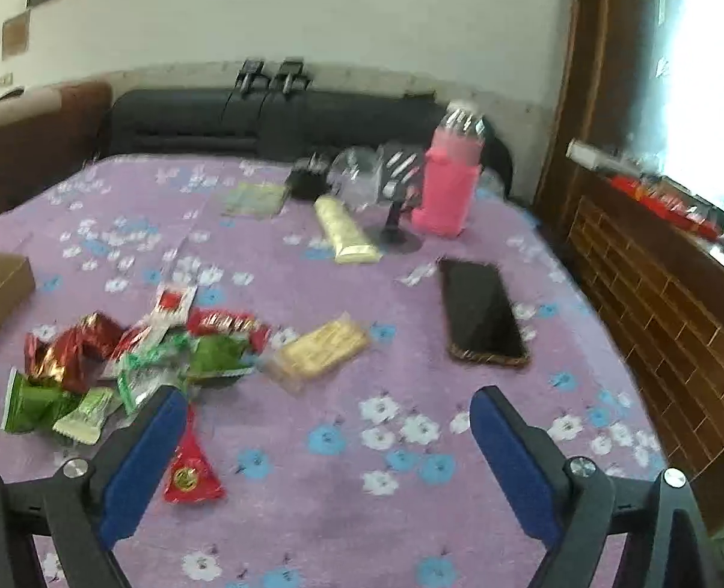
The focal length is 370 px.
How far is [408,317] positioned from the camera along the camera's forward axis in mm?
344

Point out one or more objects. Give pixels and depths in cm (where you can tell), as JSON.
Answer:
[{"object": "pink bottle", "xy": [445, 194], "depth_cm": 46.5}, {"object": "cream tube", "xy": [344, 230], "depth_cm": 44.4}, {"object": "bright window", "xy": [721, 57]}, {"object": "small black phone stand", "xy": [397, 233], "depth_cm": 49.7}, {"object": "pale wrapped bar", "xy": [325, 350], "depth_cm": 28.4}, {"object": "red packet", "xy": [189, 464], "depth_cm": 17.9}]

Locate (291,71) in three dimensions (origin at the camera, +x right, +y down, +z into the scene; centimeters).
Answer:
(-27.7, -93.4, 133.0)

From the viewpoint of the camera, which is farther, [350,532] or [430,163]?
[430,163]

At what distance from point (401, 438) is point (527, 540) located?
4.40 inches

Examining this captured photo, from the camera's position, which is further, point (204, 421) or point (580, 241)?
point (580, 241)

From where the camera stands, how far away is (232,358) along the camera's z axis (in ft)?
0.78

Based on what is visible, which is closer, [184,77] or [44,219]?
[44,219]

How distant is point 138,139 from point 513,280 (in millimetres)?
1639

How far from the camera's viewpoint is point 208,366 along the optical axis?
0.756 feet

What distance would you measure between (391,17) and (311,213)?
4.536ft

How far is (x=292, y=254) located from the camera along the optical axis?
41.1cm

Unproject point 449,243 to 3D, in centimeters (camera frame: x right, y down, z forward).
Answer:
(11.9, -6.8, 48.9)

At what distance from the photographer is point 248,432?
0.727ft

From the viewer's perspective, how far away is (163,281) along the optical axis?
13.15 inches

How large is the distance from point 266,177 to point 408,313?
40.2cm

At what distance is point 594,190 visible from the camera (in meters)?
1.04

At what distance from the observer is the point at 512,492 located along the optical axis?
80mm
